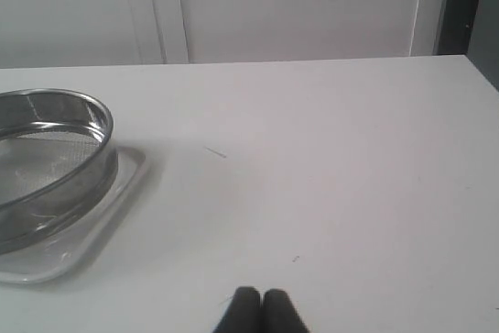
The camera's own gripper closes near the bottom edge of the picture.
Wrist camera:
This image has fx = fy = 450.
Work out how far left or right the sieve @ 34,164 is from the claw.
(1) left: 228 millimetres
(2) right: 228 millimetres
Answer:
1
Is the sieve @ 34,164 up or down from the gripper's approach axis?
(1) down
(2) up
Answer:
1
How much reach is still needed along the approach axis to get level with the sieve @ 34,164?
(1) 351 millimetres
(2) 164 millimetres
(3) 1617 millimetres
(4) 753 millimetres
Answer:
1
